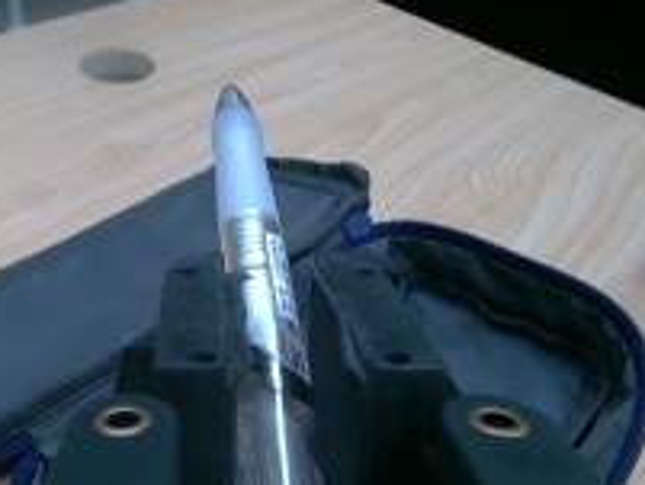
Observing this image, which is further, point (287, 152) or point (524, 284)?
point (287, 152)

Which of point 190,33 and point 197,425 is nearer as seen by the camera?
point 197,425

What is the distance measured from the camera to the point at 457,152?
43.1 cm

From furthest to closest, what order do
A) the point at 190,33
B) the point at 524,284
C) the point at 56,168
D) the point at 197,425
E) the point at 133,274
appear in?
1. the point at 190,33
2. the point at 56,168
3. the point at 524,284
4. the point at 133,274
5. the point at 197,425

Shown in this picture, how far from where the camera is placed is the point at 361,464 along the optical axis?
7.9cm

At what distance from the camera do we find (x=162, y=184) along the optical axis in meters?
0.36

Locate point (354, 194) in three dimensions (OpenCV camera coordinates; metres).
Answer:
(0.012, -0.020, 0.298)

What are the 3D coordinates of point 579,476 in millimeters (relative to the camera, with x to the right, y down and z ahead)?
(23, 21, 67)

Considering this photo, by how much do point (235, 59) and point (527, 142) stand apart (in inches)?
7.73

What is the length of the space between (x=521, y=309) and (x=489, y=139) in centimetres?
18.5

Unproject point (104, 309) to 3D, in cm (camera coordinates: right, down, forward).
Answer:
(-7.8, 2.4, 24.1)

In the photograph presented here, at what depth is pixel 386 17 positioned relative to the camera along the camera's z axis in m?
0.58

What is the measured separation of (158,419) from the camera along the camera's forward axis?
6.9 centimetres

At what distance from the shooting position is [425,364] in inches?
3.10

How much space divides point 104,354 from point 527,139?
326 mm

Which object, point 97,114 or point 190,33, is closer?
point 97,114

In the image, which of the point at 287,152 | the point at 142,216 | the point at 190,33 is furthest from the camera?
the point at 190,33

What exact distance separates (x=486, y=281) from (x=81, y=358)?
0.536ft

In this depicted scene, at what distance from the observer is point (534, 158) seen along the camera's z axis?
1.443 feet

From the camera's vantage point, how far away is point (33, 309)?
0.25 m

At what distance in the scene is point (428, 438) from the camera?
0.08m

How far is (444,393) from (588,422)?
189 mm

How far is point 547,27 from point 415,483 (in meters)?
0.84
